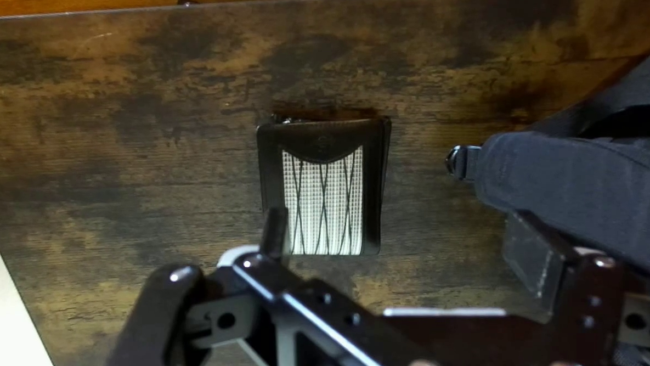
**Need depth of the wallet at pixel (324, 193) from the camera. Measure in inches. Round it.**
Approximately 12 in.

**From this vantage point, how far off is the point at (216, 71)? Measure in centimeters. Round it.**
Roughly 29 cm from the viewpoint.

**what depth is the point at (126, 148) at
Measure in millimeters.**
That's 314 mm.

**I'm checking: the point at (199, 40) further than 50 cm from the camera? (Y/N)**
N

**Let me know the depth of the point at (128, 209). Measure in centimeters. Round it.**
It's 34 cm away.

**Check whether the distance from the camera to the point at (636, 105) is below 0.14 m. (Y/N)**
N

